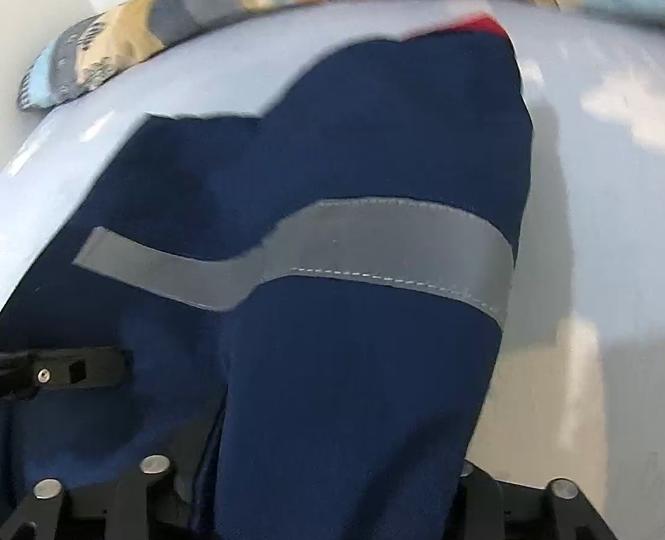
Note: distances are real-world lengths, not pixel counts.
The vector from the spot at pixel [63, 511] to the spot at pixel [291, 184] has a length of 6.0 inches.
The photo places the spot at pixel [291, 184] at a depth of 6.6 inches.
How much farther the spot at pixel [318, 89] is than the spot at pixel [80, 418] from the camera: 1.5 inches.
